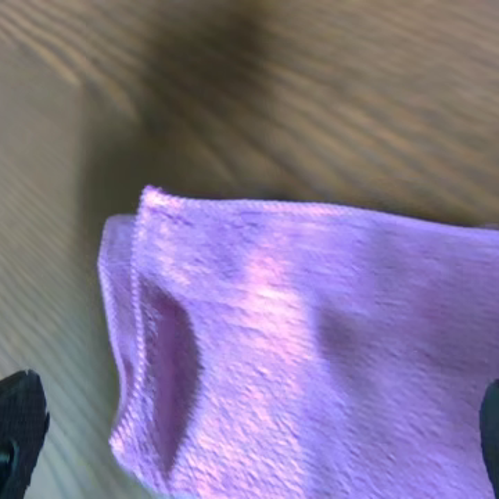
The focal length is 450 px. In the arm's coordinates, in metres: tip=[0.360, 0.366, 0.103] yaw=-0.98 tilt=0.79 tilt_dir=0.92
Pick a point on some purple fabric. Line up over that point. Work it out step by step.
Purple fabric: pixel (320, 323)
Spot straight below the gripper: (324, 404)
Offset right in the image ≈ 0.002 m
Offset up in the image ≈ 0.029 m
Image right, in the arm's axes = (cos(yaw), sin(yaw)) = (cos(-0.98), sin(-0.98)) = (0.557, -0.830)
Image up, in the arm's axes = (-sin(yaw), cos(yaw)) = (0.830, 0.557)
Move = offset right · image right + offset up · image up = 0.002 · (0.557, -0.830) + 0.029 · (0.830, 0.557) = (0.025, 0.014) m
Target = tip + move = (0.360, 0.366) + (0.025, 0.014) = (0.385, 0.380) m
Distance to move = √(0.025² + 0.014²) = 0.029 m
Already lined up (within 0.02 m)? 0.029 ≥ 0.02, so no
